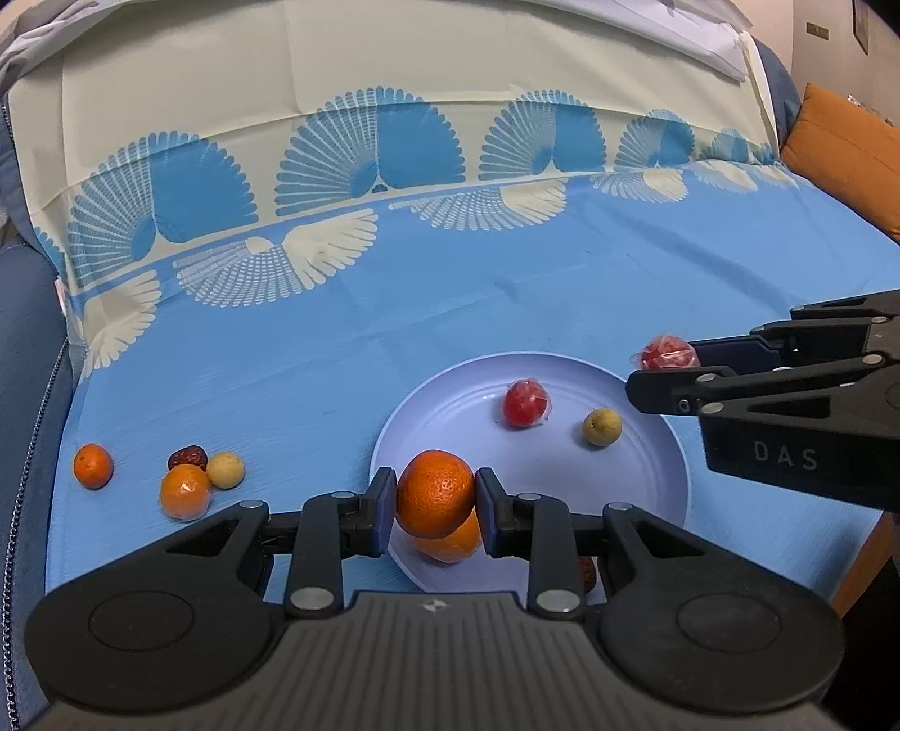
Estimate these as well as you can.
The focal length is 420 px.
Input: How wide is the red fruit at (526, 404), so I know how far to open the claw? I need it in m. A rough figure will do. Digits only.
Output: 0.03
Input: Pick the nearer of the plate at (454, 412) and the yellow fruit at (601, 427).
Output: yellow fruit
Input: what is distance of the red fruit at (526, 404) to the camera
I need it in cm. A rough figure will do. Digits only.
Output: 28
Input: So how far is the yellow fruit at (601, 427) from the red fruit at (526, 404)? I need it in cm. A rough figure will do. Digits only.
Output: 5
